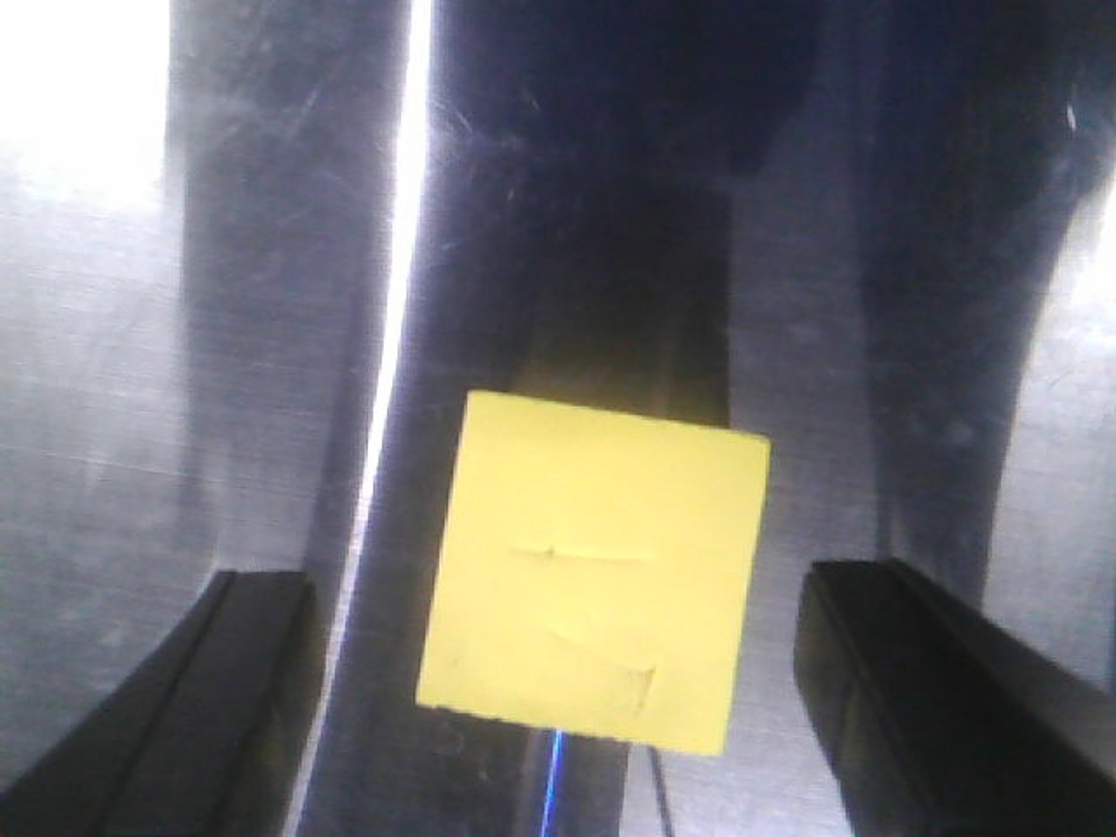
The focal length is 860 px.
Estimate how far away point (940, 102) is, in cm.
21.7
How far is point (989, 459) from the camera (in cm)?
21.2
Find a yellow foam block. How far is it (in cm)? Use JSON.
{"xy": [586, 614], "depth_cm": 16.1}
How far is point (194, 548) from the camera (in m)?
0.229
